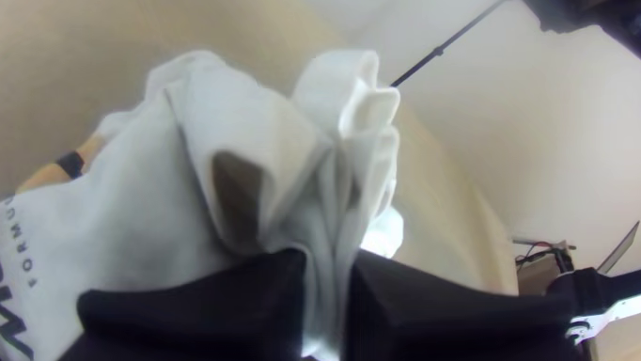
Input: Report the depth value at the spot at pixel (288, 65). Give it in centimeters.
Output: 27.6 centimeters or so.
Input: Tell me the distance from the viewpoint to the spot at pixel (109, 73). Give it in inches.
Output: Close to 6.0 inches.
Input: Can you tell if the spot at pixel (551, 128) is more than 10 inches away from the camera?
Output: yep
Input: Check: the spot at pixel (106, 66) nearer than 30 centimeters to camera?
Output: yep
